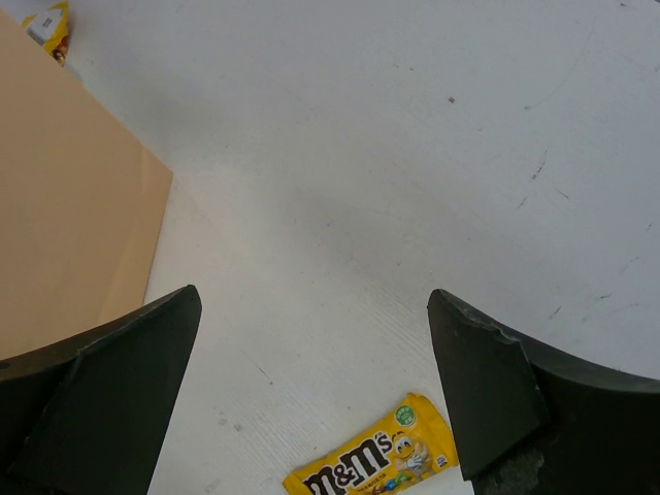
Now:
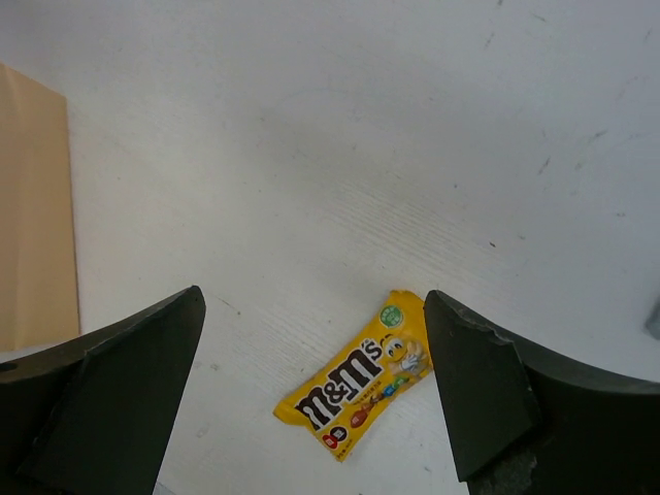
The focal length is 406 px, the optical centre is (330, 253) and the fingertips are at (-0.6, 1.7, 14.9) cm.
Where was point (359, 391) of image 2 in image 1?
[365, 479]
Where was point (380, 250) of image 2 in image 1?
[404, 354]
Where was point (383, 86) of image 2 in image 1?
[431, 220]
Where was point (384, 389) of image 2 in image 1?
[387, 482]
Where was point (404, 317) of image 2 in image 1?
[417, 418]
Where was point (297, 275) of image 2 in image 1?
[329, 361]
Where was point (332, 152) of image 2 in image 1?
[380, 263]
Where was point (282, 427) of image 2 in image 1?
out of view
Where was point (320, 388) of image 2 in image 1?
[330, 468]
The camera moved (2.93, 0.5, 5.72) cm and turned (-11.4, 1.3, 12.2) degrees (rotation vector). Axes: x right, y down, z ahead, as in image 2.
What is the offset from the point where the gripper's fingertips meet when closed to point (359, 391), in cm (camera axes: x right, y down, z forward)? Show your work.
Match in image 1: (365, 479)
Lens distortion: small
Without the rotation = (365, 479) rotated by (11.4, -1.3, -12.2) degrees = (388, 373)
Parallax in x = 388 - 359 = 29 px
Pixels from centre = 388 - 330 = 58 px
Depth = (focal length * move right - pixels from centre * move ahead) / parallax = (406 * 2.93 - 58 * 5.72) / 29 = (1189.58 - 331.76) / 29 = 857.82 / 29 = 29.6 cm
Right of the camera = (x - centre x) * depth / focal length = (359 - 330) * 29.6 / 406 = 2.1 cm
Down from the camera = (y - centre y) * depth / focal length = (391 - 253) * 29.6 / 406 = 10.1 cm
Offset = (right, down, depth) - fingertips = (2.1, 10.1, 29.6) - (-0.6, 1.7, 14.9) = (2.7, 8.4, 14.7) cm
If I closed now, would that point be between the fingertips? no
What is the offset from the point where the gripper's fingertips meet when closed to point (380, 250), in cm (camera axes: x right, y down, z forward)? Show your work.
Match in image 1: (404, 354)
Lens distortion: small, but there's too little parallax to triangulate reliably
Estimated depth ≈ 30.9 cm
Right of the camera = (x - centre x) * depth / focal length = (380 - 330) * 30.9 / 406 = 3.8 cm
Down from the camera = (y - centre y) * depth / focal length = (250 - 253) * 30.9 / 406 = -0.2 cm
Offset = (right, down, depth) - fingertips = (3.8, -0.2, 30.9) - (-0.6, 1.7, 14.9) = (4.4, -1.9, 16.0) cm
If I closed now, would that point be between the fingertips? no
